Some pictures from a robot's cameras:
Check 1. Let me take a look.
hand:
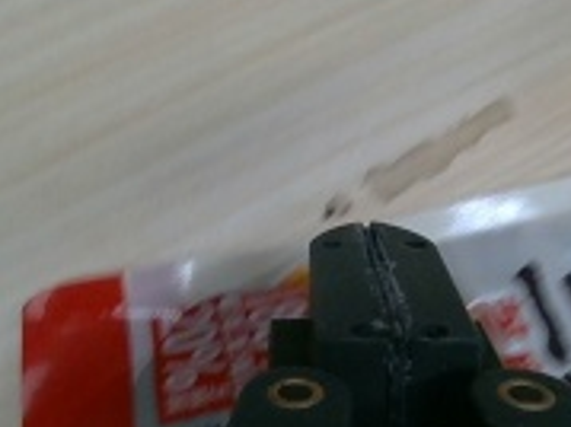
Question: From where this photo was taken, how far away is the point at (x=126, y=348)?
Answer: About 0.138 m from the camera.

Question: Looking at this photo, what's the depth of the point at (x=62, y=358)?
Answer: Maybe 0.138 m.

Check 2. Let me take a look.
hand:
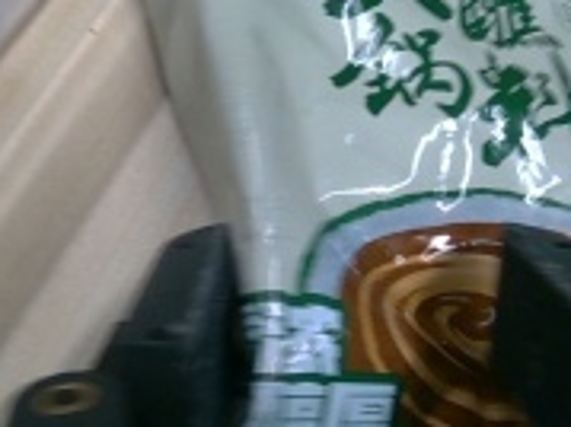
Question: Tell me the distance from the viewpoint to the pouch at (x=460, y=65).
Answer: Close to 0.105 m.

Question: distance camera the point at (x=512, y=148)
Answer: Looks like 0.100 m.

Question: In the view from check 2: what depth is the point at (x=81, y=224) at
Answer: That's 0.119 m.

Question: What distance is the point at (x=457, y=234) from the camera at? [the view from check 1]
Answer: 0.146 m from the camera.

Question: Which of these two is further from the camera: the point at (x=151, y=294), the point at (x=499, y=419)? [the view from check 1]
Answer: My answer is the point at (x=151, y=294).

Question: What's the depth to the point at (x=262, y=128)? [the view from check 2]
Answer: 0.095 m, roughly.

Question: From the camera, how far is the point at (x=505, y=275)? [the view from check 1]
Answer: Close to 0.142 m.

